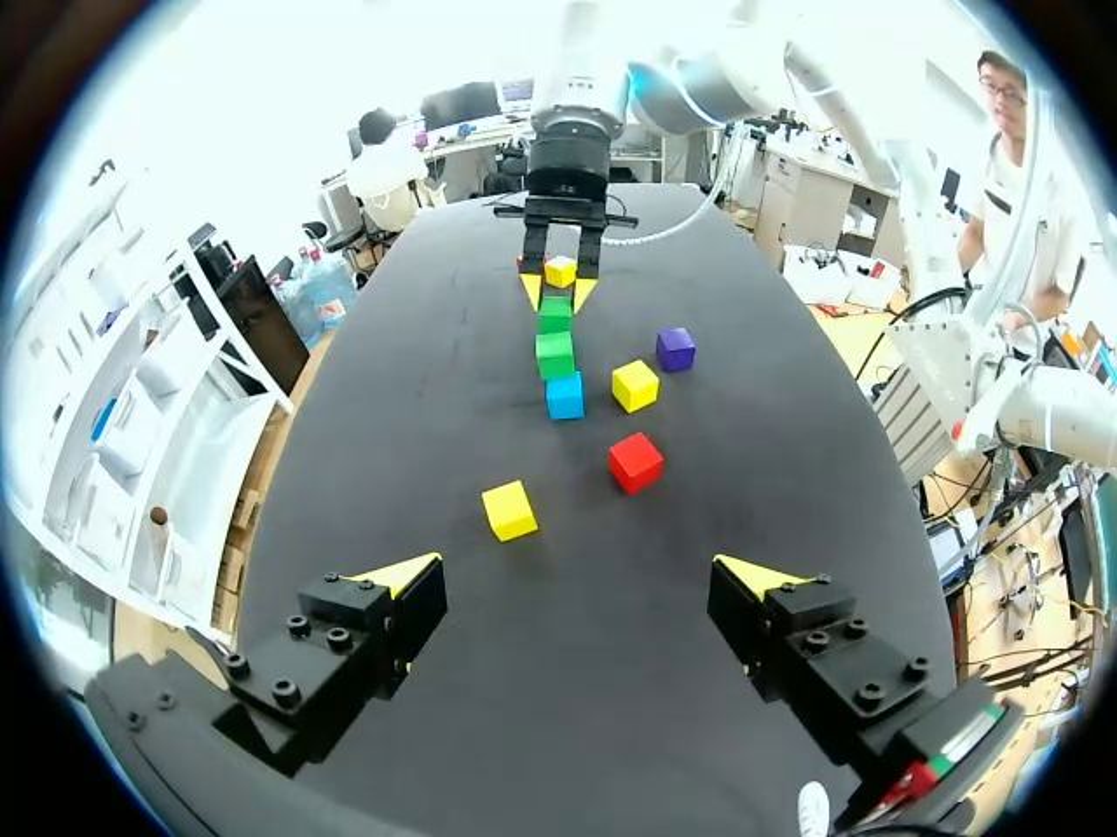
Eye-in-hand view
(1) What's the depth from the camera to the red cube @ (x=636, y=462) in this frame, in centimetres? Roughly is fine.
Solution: Roughly 27 centimetres.
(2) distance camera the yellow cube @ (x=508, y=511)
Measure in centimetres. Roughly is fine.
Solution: I'd estimate 25 centimetres.
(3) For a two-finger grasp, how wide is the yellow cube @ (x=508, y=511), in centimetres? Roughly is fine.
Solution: 3 centimetres, roughly.
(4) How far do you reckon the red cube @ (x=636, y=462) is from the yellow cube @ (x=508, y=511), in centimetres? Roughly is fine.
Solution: Estimated: 10 centimetres.
